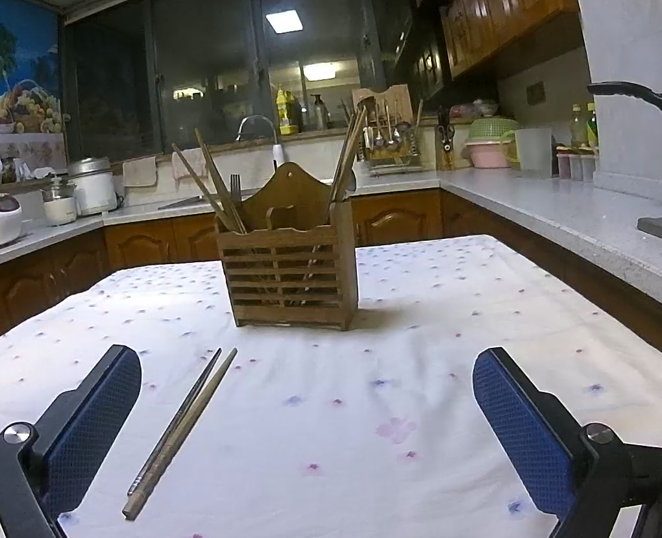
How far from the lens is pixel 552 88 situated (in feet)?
4.347

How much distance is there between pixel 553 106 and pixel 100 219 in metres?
1.980

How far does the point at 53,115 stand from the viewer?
1.906 meters

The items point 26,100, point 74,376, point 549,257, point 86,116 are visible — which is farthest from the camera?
point 86,116

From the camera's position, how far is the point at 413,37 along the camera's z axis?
74.45 inches

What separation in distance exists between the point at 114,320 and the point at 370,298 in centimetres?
35.7

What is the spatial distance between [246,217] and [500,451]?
15.06 inches

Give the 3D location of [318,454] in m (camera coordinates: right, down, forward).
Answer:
(-0.006, 0.123, 0.245)

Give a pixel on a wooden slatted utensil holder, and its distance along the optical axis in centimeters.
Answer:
[287,274], 43.3 centimeters

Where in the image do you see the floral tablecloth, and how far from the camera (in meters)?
[394, 436], 0.254 meters

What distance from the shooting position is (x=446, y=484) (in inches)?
7.95

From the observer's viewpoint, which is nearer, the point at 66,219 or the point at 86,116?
the point at 66,219

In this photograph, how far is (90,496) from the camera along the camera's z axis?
19.5 centimetres

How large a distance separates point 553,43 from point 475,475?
54.71 inches

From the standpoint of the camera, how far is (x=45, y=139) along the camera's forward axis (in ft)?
6.074

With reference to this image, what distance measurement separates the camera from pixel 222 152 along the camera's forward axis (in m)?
1.941

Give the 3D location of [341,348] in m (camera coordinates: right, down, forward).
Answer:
(0.011, 0.078, 0.386)

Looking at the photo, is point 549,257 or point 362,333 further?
point 549,257

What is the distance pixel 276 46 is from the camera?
1.944 m
